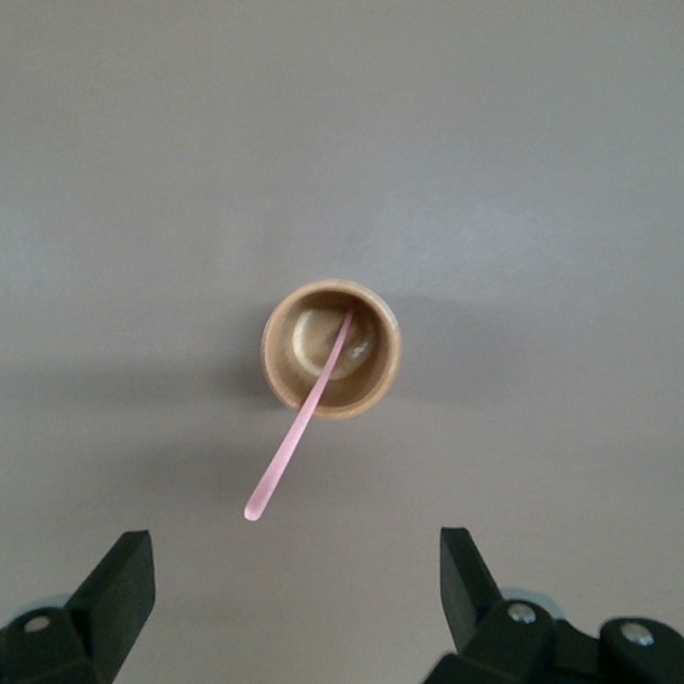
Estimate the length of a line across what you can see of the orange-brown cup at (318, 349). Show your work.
Actual size: about 8.1 cm
Edges: (261, 349), (399, 349)
Size in the image = 399 - 261 = 138 px
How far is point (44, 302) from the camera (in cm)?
44.8
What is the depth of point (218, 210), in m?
0.44
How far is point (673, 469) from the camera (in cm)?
44.3
